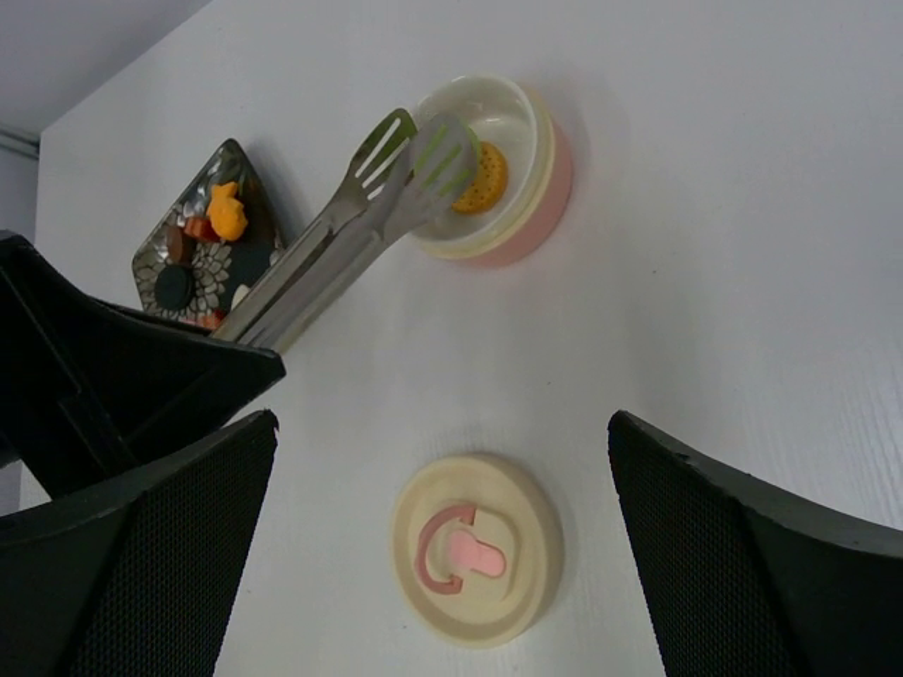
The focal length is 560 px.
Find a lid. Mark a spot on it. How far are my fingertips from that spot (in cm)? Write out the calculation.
Where the fingertips would meet: at (437, 418), depth ≈ 14.9 cm
Lid: at (477, 546), depth ≈ 33.6 cm
Forward = object depth − fingertip depth = 33.6 − 14.9 = 18.7 cm
Right of the fingertips ≈ 2.0 cm
Down from the fingertips ≈ 10.4 cm
Straight-line distance = √(forward² + right² + down²) = √(18.7² + 2.0² + 10.4²) = 21.5 cm
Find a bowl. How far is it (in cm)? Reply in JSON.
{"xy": [505, 113], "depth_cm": 35.3}
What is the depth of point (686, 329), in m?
0.30
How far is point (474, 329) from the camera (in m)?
0.38
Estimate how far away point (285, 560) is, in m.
0.44
